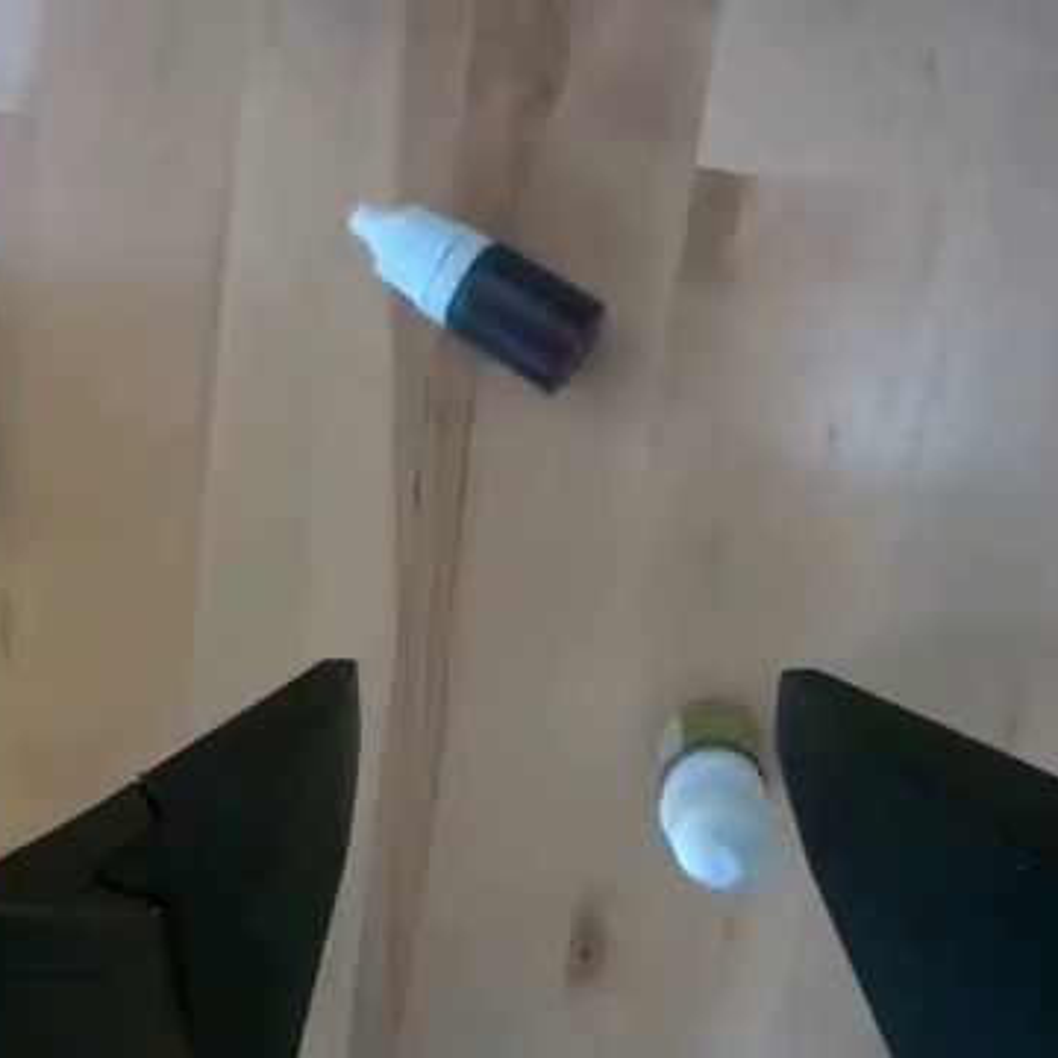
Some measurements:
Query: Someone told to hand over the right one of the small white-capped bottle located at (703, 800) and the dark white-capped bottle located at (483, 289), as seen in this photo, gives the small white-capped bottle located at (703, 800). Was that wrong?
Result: No.
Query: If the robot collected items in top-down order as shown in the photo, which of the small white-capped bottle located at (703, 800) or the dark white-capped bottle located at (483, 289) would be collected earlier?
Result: The dark white-capped bottle.
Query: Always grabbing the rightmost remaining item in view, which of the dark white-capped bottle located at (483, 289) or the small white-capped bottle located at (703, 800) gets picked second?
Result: The dark white-capped bottle.
